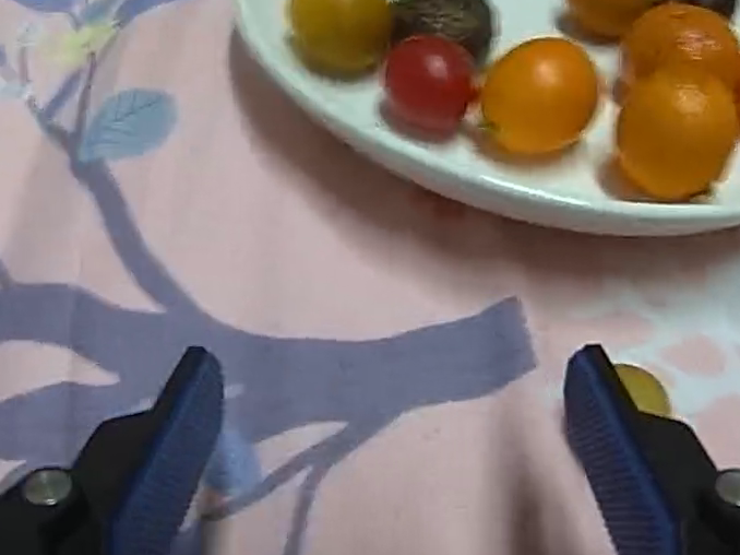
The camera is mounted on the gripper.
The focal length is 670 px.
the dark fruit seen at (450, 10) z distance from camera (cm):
22.8
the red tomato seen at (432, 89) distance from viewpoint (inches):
7.9
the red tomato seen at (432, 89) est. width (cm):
2.8
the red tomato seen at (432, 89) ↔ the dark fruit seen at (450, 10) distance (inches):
1.7
